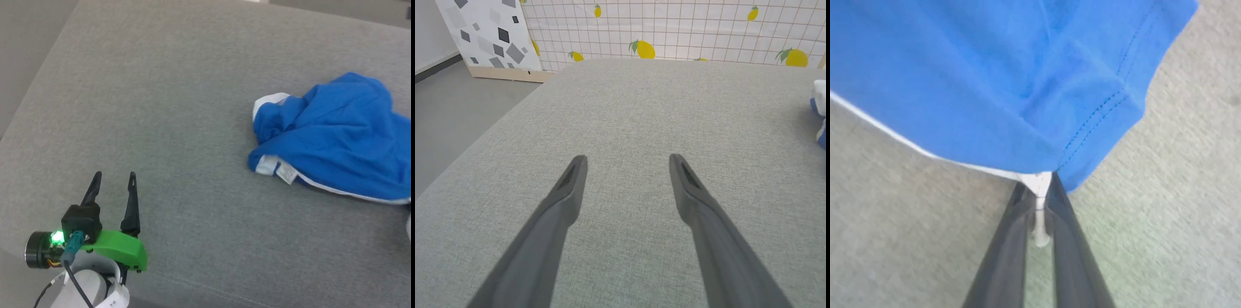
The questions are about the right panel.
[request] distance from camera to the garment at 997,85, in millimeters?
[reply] About 95 millimeters
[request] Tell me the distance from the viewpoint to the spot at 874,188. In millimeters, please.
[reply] About 91 millimeters
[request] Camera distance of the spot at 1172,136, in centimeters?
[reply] About 11.1 centimeters
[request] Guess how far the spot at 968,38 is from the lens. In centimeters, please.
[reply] About 9.2 centimeters
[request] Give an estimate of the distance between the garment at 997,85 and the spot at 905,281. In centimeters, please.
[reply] About 9.8 centimeters
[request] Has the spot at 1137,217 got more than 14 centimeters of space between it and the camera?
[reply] Nope
